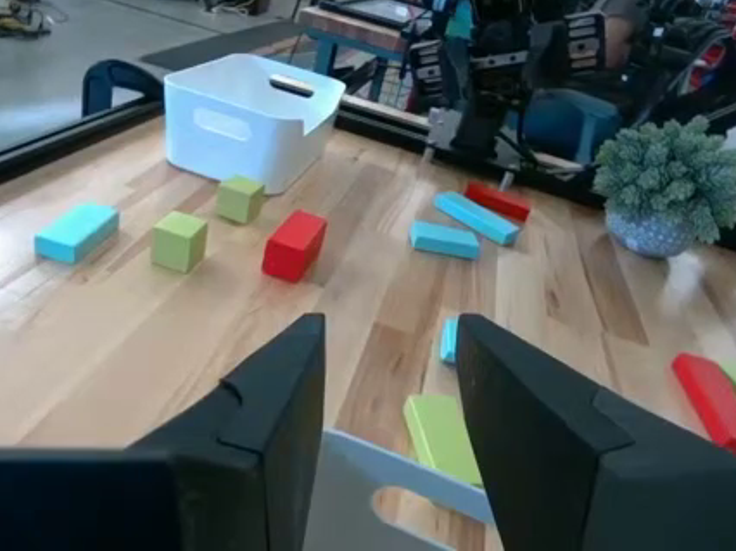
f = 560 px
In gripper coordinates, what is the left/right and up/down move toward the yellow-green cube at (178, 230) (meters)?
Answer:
left 0.129; down 0.067
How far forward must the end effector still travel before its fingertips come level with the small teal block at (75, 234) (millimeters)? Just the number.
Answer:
261
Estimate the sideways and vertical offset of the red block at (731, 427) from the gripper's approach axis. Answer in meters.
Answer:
right 0.233; down 0.175
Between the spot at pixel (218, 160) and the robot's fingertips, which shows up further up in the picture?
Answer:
the spot at pixel (218, 160)
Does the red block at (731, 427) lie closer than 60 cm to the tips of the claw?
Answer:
yep
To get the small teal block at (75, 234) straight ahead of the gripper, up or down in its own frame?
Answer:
down
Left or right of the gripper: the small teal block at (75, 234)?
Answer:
left
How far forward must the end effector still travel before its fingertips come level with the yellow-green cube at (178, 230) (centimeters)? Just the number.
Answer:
27.0
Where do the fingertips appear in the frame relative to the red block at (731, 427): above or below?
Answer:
above
